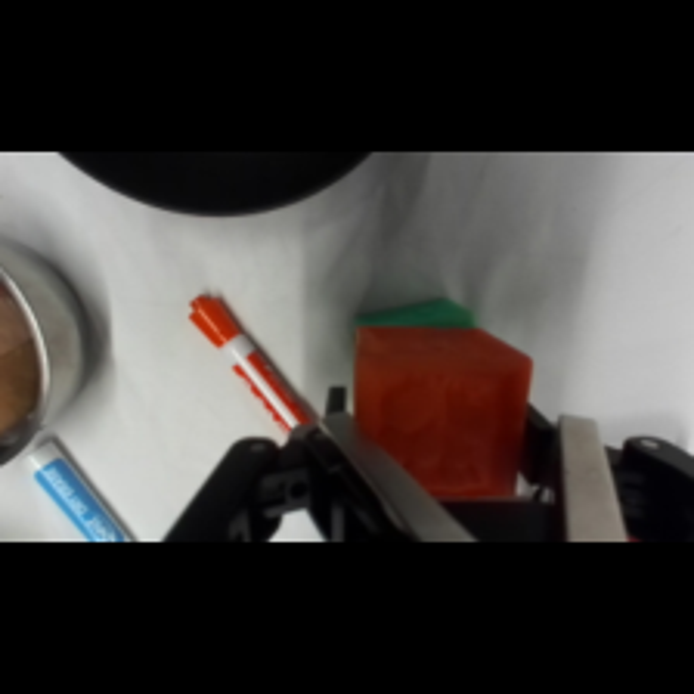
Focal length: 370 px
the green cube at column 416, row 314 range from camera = 19.0 centimetres
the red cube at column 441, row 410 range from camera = 11.2 centimetres
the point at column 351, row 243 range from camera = 20.3 centimetres
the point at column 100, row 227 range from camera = 20.4 centimetres
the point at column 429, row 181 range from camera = 19.5 centimetres
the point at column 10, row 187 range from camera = 20.0 centimetres
